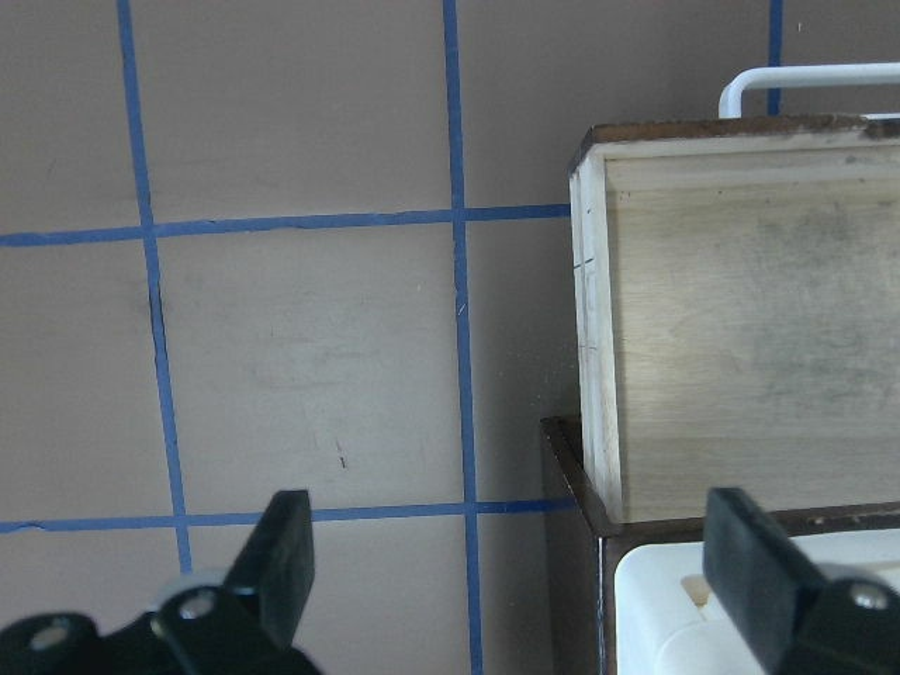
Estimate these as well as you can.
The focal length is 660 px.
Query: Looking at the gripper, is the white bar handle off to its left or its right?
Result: Right
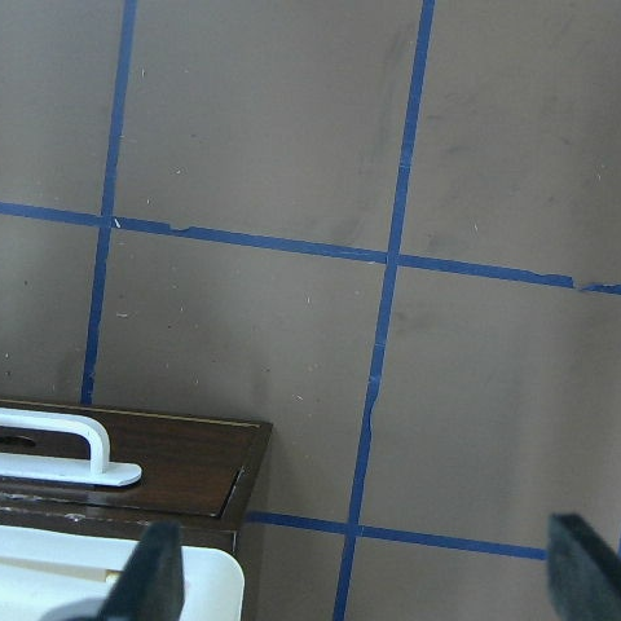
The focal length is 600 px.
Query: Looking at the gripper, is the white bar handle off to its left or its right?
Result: Left
